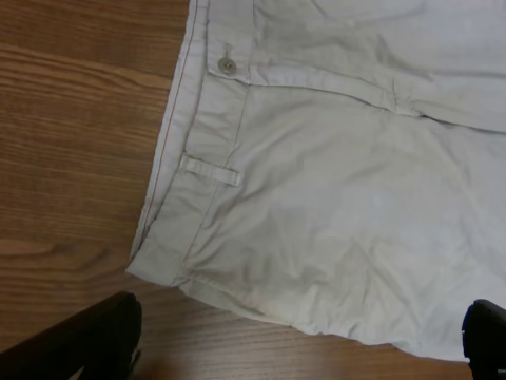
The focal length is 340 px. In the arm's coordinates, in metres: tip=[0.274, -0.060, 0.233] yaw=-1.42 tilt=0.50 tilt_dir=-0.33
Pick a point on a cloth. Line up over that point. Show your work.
Cloth: at (351, 214)
Spot straight below the gripper: (243, 223)
Error right in the picture ≈ 0.108 m
Error up in the picture ≈ 0.007 m
Picture right, in the arm's axes = (cos(yaw), sin(yaw)) = (cos(-1.42), sin(-1.42)) = (0.150, -0.989)
Picture up, in the arm's axes = (-sin(yaw), cos(yaw)) = (0.989, 0.150)
Move = error right × picture right + error up × picture up = 0.108 × (0.150, -0.989) + 0.007 × (0.989, 0.150) = (0.023, -0.106) m
New position = tip + move = (0.274, -0.060) + (0.023, -0.106) = (0.297, -0.166) m
Distance to move = √(0.023² + (-0.106)²) = 0.108 m
Lined up before the move (within 0.02 m)? 0.108 ≥ 0.02, so no
